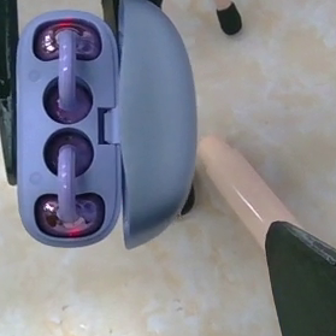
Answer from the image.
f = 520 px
camera to the case at (153, 113) distance pls
Reply in plain English.
Seen from the camera, the case at (153, 113) lies at a depth of 12.4 cm.
What's the 3D distance the spot at (147, 124) to the case at (153, 113)? Reply in plain English.
The distance from the spot at (147, 124) to the case at (153, 113) is 0.3 cm.
I'd like the distance from the camera to the spot at (219, 219). Reply in plain English.
Judging by eye, the spot at (219, 219) is 42.2 cm from the camera.
Depth estimate for the spot at (105, 57), please. Reply in plain English.
The camera sees the spot at (105, 57) at a depth of 13.8 cm.
